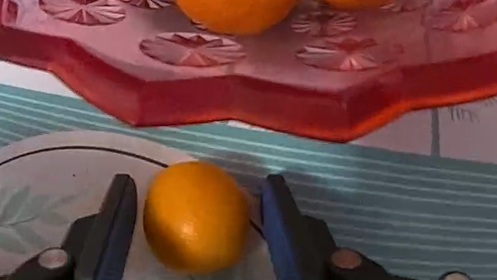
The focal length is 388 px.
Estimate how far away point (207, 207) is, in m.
0.10
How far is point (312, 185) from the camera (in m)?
0.13
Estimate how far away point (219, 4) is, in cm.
10.4
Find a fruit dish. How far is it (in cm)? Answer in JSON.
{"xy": [323, 90], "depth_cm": 6.7}
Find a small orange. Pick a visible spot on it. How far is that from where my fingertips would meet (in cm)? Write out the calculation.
Where the fingertips would meet: pixel (201, 190), depth ≈ 12.9 cm
Small orange: pixel (196, 216), depth ≈ 10.3 cm
Ahead = object depth - fingertip depth = 10.3 - 12.9 = -2.6 cm
Right of the fingertips ≈ -0.1 cm
Down from the fingertips ≈ 0.0 cm
Distance = √(ahead² + right² + down²) = √((-2.6)² + (-0.1)² + 0.0²) = 2.6 cm
